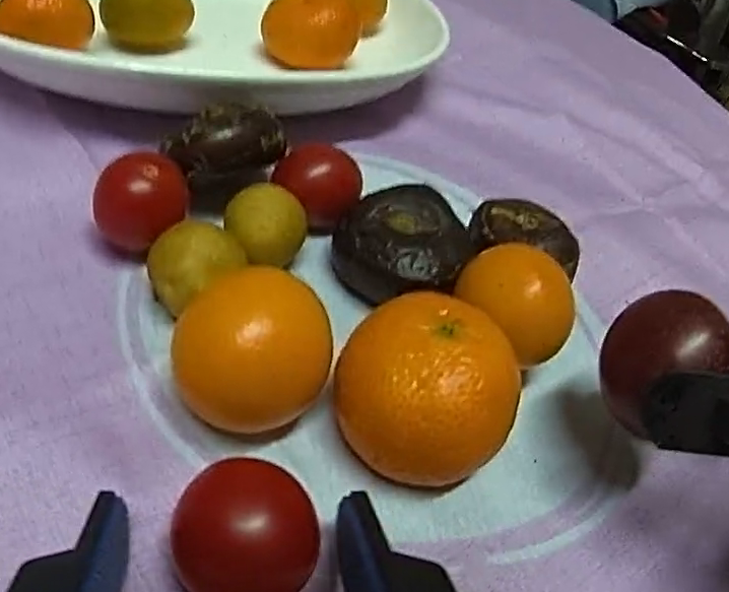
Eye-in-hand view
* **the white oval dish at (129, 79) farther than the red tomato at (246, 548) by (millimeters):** 83
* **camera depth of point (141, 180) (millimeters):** 160
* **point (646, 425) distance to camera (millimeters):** 130
